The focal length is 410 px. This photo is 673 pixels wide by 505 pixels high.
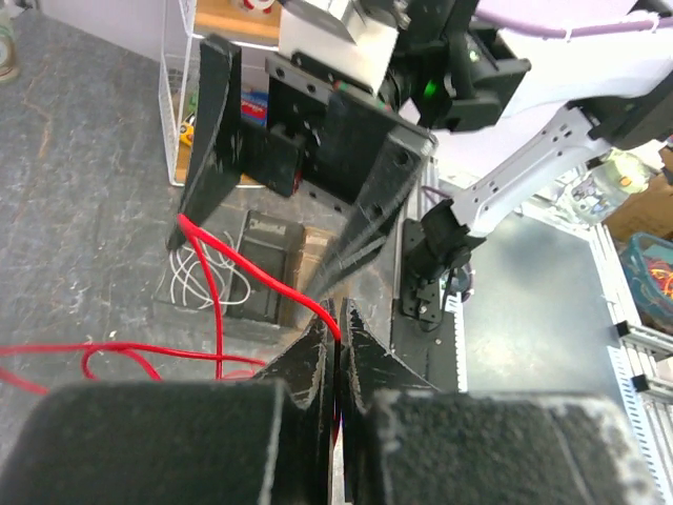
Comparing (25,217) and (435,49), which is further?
(25,217)

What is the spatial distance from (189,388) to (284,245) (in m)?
0.585

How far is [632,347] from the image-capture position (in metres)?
0.823

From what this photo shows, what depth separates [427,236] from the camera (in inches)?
24.69

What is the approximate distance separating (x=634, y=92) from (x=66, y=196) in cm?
66.2

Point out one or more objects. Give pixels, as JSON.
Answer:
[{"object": "wire", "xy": [265, 279]}]

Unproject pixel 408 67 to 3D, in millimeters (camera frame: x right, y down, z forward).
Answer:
(44, -125, 277)

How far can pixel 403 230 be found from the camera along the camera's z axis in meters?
0.746

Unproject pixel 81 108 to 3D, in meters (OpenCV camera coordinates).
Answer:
(-0.397, -0.219, 0.619)

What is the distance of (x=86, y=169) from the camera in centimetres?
56.7

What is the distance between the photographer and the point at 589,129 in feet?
1.438

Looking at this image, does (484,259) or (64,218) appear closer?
(64,218)

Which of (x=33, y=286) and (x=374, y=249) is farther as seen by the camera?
(x=33, y=286)

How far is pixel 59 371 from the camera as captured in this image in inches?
16.94

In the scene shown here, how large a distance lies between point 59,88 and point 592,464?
2.594 ft

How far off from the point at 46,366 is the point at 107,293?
3.92 inches

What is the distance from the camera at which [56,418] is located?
3.2 cm

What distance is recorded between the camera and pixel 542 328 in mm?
748
